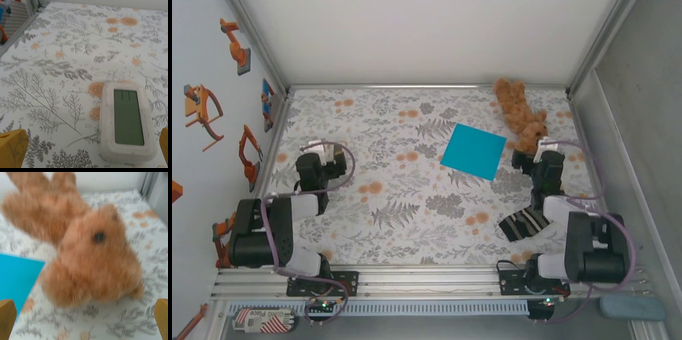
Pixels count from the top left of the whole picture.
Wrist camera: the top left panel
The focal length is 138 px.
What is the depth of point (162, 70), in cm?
22.9
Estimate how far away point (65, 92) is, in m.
0.205
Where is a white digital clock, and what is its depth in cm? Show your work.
Location: (125, 122)
Endpoints: (99, 122), (152, 123)
Size in pixels = √((152 − 99)² + (123 − 122)²) = 53 px
Physical size ≈ 5.5 cm
Distance = focal length × physical size / size in pixels = 138 × 5.5 / 53 = 14.3 cm
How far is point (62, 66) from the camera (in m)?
0.238
